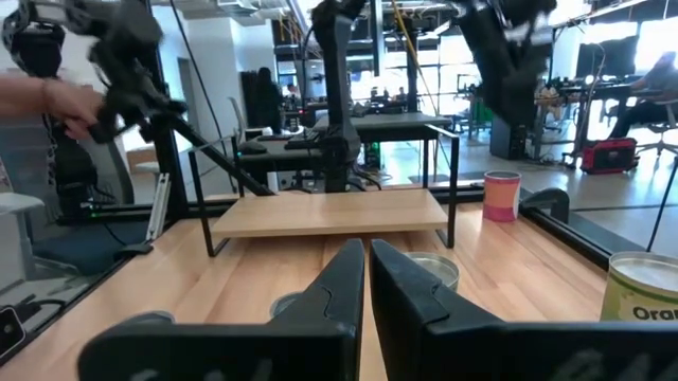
Q: Which vertical adjustment, up or down in the camera picture, aims the jaws straight at the can seen at (641, 290)?
A: The gripper should go down.
Q: Please report the left/right offset of the can seen at (641, 290) from the gripper.
A: Close to 0.231 m right.
Q: Could you estimate how far the can seen at (641, 290) is from the camera?
A: 0.269 m from the camera.
